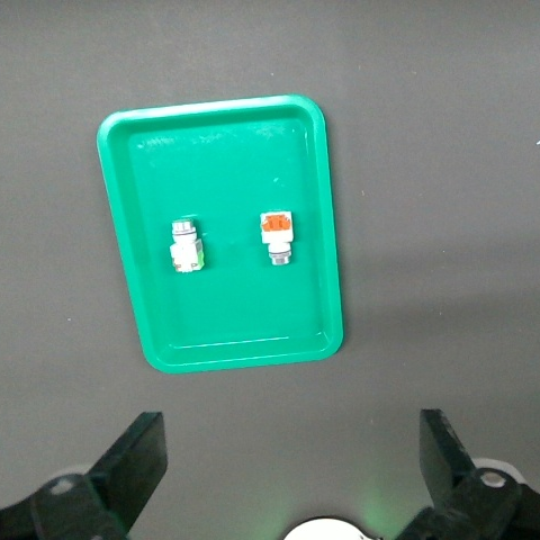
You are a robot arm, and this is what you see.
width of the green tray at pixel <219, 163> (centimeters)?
Roughly 26.4 centimeters.
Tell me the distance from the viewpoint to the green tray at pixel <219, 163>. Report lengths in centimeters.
Roughly 53.4 centimeters.
